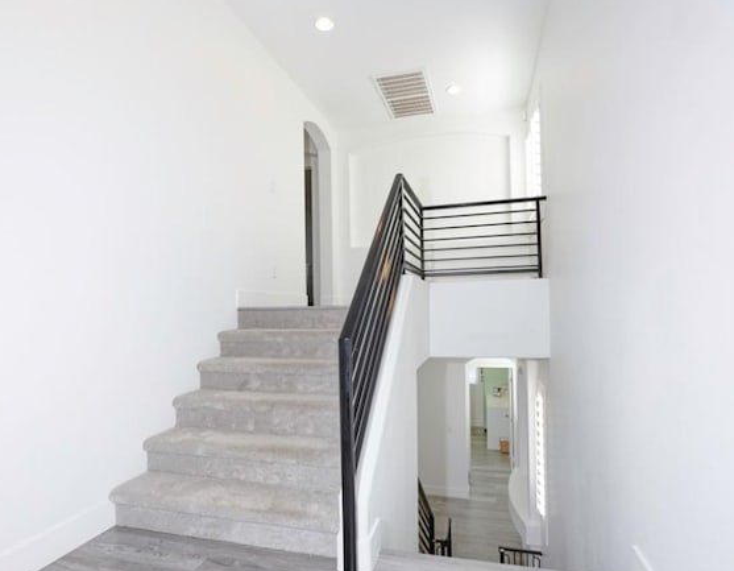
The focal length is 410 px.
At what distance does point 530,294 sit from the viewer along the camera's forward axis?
3.49 metres

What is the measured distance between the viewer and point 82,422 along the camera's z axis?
2.05 meters

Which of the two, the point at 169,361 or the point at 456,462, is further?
the point at 456,462

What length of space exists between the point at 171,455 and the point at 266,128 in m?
3.16

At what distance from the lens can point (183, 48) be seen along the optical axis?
3040 millimetres

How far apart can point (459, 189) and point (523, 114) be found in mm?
1191

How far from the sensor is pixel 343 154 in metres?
6.06

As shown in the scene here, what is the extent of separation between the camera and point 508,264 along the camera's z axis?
523 centimetres

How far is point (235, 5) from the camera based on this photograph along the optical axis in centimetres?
361

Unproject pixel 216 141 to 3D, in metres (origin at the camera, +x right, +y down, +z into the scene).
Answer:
(-1.20, -1.14, 3.37)

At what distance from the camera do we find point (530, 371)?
17.1 feet

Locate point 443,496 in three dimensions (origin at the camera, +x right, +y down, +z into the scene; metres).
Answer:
(1.44, 3.98, 7.63)

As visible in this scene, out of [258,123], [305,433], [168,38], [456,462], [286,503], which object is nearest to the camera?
[286,503]

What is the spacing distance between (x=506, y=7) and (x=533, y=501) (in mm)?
5502

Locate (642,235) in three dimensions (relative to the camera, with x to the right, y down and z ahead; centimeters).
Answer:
(98, -18, 148)

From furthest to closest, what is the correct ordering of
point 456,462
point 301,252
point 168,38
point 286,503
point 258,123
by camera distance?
point 456,462, point 301,252, point 258,123, point 168,38, point 286,503

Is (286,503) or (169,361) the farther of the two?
(169,361)

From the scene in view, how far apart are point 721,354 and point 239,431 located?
7.67 feet

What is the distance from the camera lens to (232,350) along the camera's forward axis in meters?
3.18

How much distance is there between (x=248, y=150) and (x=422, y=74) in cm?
212

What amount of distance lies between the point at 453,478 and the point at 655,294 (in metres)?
7.32

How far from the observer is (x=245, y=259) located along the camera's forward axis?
372 cm

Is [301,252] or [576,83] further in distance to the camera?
[301,252]
